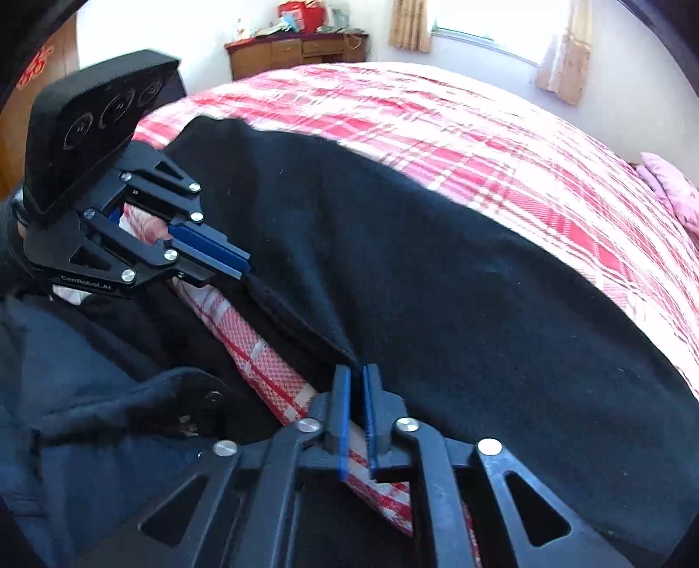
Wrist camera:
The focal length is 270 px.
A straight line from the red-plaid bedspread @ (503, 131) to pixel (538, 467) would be nineteen inches long.
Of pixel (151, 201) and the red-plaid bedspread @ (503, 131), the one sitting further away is the red-plaid bedspread @ (503, 131).
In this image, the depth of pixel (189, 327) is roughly seven inches.
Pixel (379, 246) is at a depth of six inches.
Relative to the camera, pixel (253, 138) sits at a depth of nine inches.
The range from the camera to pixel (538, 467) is three inches.
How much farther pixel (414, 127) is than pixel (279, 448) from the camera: nine inches.
